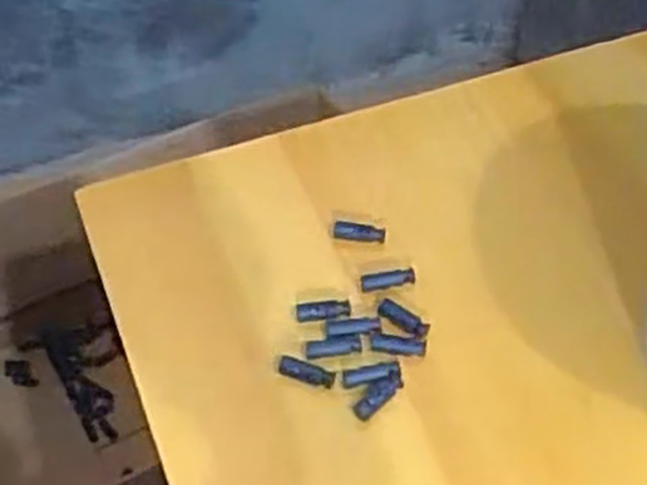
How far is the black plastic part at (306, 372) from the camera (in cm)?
39.1
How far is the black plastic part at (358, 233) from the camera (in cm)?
43.5
